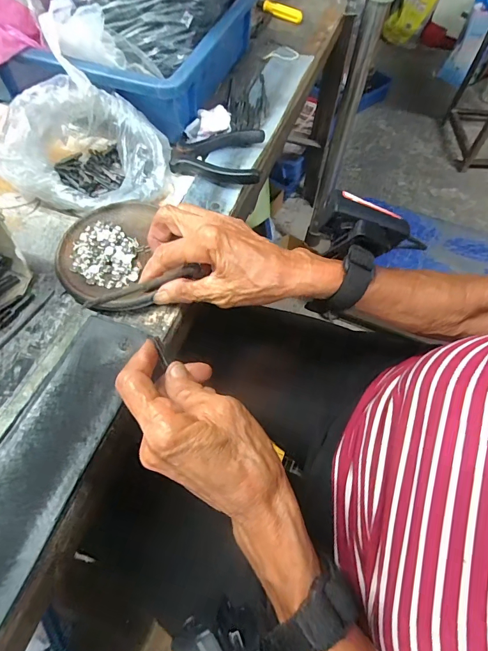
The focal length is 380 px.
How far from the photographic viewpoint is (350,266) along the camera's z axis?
0.296 m

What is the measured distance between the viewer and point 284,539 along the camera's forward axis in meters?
0.201

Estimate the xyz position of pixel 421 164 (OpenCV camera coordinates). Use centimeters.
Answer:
(66.2, -59.9, 140.2)

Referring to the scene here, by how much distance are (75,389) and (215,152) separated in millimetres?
289

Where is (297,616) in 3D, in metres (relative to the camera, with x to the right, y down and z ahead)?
(0.027, 0.145, 0.192)

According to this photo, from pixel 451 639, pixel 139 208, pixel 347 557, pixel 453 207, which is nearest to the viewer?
pixel 451 639

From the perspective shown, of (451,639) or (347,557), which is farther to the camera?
(347,557)

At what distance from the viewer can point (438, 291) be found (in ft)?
1.024

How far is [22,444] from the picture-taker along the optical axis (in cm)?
25.2

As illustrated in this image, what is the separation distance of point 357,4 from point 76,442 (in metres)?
0.762

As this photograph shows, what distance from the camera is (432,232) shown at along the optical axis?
1.062 m

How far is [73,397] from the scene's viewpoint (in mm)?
270

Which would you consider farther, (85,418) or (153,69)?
(153,69)

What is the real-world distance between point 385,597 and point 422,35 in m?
2.338

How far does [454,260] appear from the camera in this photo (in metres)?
1.038

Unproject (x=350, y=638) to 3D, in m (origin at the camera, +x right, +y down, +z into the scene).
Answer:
(0.054, 0.159, 0.196)

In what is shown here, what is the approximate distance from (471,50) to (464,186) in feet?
2.087

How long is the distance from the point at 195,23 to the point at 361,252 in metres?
0.329

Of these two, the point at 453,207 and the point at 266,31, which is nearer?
the point at 266,31

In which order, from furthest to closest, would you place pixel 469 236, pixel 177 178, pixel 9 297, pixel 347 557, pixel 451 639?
pixel 469 236, pixel 177 178, pixel 9 297, pixel 347 557, pixel 451 639

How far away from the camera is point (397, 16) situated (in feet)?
5.622

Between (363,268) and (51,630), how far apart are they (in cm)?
81.3

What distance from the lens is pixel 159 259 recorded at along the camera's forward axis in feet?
0.934
